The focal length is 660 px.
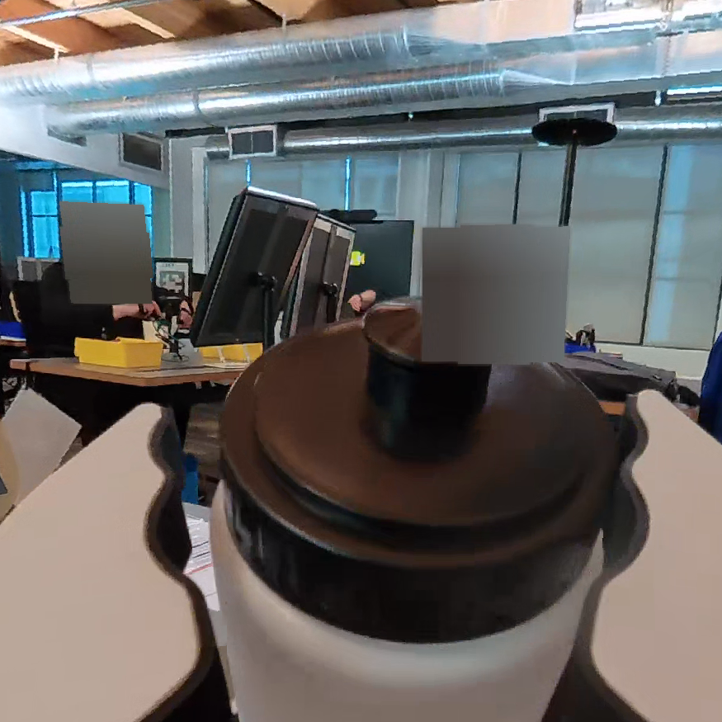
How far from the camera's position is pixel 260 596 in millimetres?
113

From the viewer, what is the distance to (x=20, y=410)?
2.795 metres

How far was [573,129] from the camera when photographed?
3324 millimetres

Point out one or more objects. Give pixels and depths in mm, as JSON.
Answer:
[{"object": "white bottle", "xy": [387, 714], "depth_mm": 107}]

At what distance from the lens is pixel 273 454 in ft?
0.350

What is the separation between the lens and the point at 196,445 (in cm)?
489.5
